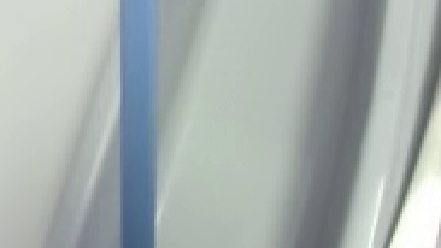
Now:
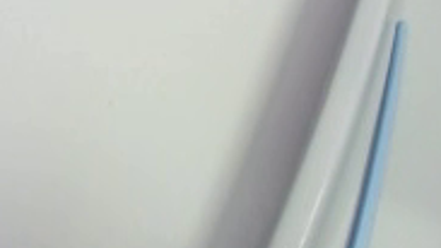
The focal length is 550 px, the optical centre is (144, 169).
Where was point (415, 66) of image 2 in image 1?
[244, 27]
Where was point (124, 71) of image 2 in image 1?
out of view
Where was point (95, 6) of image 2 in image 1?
out of view
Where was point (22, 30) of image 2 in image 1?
out of view
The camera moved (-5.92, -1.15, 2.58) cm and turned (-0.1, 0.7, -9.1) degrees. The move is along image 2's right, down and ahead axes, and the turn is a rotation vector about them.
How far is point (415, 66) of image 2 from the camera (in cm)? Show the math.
In image 1: (244, 27)
Lens distortion: too large to triangulate
Depth by eye ≈ 19.5 cm
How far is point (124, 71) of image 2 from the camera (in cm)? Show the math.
In image 1: out of view, so can't triangulate
Depth by eye ≈ 21.2 cm
